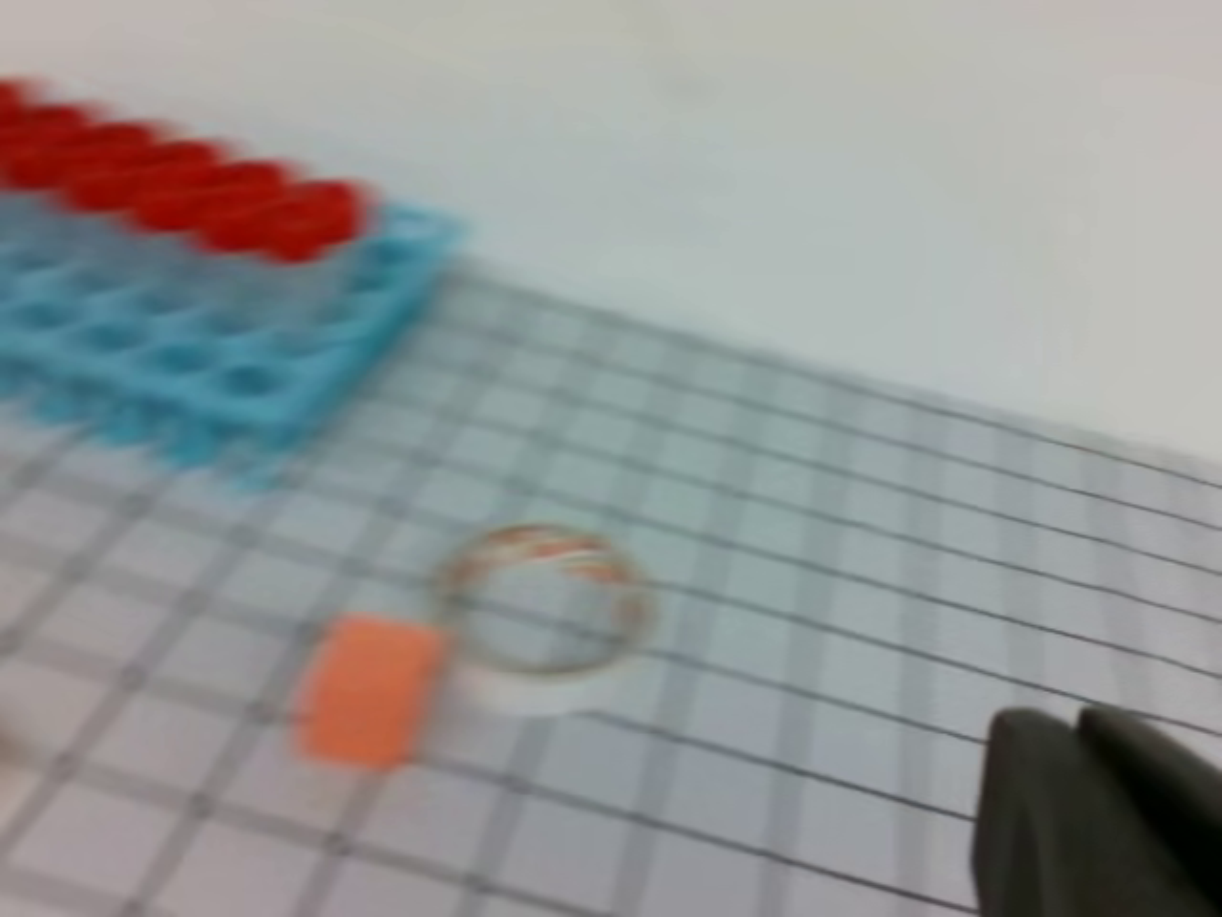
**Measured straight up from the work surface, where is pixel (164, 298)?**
Around 5.4 centimetres.

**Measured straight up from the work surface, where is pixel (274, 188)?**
Around 9.6 centimetres.

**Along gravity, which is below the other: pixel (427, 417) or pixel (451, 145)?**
Pixel (427, 417).

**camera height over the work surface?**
Around 33.8 centimetres.

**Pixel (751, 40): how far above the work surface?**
Around 16.8 centimetres.

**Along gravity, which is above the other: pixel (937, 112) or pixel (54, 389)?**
Pixel (937, 112).

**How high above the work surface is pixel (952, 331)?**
Around 4.3 centimetres.

